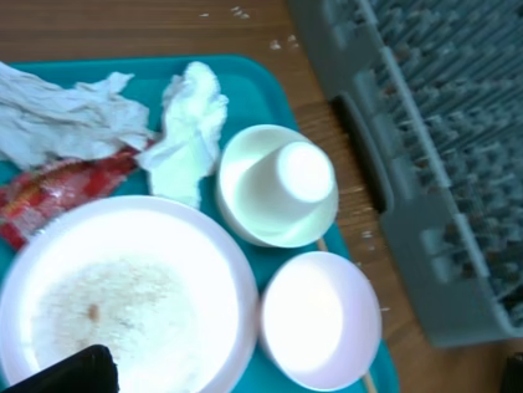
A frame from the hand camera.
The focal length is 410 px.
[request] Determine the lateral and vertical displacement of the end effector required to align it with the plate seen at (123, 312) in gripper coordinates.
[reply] left by 14.3 centimeters, then down by 12.6 centimeters
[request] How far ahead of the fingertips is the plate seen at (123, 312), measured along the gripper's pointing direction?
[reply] 17.8 centimeters
